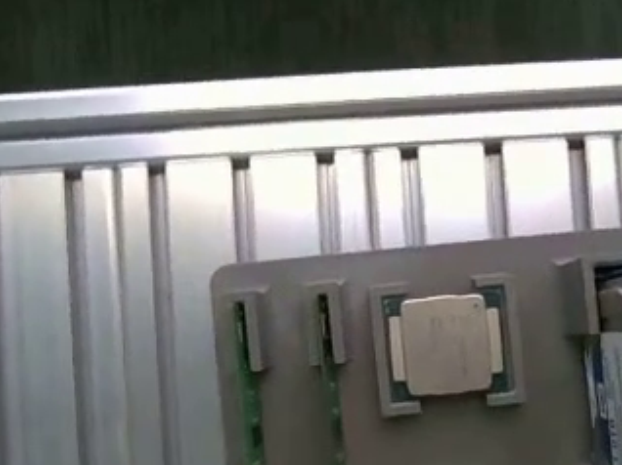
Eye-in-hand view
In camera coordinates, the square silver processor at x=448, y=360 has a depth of 341 millimeters.
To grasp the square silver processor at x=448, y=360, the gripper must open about 39 millimeters.
